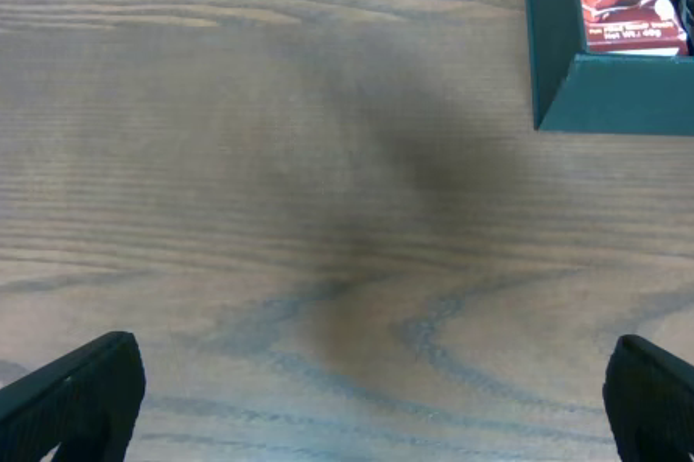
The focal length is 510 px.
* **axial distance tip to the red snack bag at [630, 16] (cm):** 23.0
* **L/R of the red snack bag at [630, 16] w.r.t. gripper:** right
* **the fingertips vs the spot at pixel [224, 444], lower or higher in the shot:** higher
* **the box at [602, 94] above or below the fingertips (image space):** above
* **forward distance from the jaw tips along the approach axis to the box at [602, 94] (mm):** 203
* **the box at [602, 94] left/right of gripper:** right
